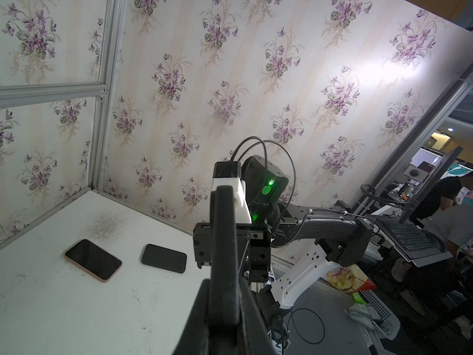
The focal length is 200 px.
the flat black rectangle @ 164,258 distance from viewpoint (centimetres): 69.7
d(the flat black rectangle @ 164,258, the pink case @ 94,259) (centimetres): 20.9
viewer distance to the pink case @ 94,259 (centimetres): 59.6
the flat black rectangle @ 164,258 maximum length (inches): 6.1
